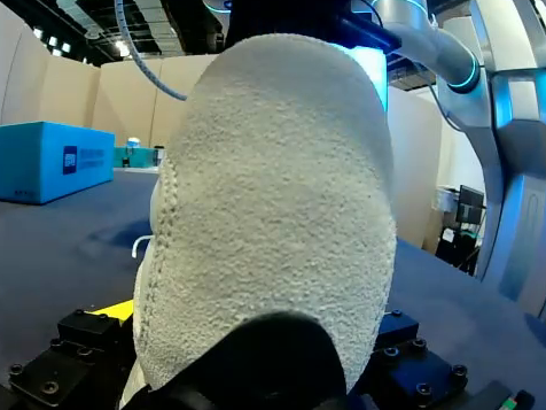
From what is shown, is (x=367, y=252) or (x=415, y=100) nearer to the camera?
(x=367, y=252)

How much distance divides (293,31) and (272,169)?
0.097 metres

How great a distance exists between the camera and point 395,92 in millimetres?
2208

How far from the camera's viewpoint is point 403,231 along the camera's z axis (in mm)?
2497

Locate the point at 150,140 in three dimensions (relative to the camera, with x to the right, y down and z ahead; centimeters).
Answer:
(-122.8, -66.9, 219.1)

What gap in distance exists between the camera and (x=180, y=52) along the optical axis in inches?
171.01

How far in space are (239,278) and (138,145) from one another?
2.074m

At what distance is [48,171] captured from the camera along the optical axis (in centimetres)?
27.4

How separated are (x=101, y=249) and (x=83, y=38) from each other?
6.044m

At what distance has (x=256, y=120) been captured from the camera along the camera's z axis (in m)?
0.052

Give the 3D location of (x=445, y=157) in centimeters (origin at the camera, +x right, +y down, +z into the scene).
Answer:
(211.8, -56.4, 236.0)

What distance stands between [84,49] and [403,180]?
632.9cm

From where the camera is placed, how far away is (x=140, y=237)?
0.245m

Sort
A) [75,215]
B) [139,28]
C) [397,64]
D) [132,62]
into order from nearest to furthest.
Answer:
[75,215]
[132,62]
[397,64]
[139,28]

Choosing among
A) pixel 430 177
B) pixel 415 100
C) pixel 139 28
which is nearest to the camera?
pixel 415 100

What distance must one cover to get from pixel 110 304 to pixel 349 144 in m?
0.159

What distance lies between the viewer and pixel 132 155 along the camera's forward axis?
1590 millimetres

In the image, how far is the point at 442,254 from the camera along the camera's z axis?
2053 mm

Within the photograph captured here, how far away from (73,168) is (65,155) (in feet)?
0.147

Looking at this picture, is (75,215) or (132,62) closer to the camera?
(75,215)

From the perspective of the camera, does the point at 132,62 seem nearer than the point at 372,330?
No

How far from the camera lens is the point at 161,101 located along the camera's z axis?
6.960 feet

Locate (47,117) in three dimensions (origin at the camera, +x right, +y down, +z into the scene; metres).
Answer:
(-2.118, -0.877, 1.455)
